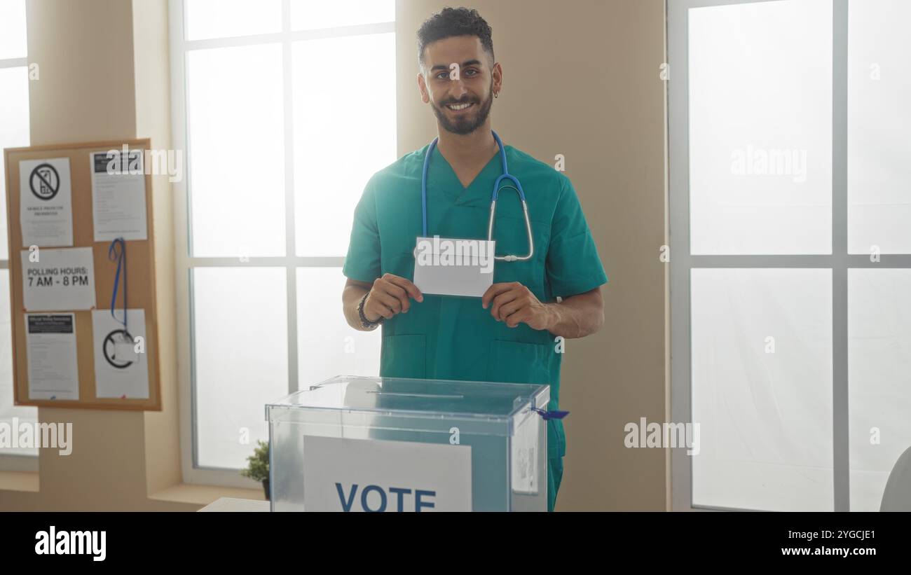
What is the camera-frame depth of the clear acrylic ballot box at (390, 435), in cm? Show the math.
Edge pixels: (269, 443), (546, 443)
Real size parallel to the image plane ~ 32.9 cm
Apparent size = 546 - 269 = 277 px
Focal length ~ 690 px
Distance from the camera = focal length * real size / apparent size = 690 * 32.9 / 277 = 82.0 cm
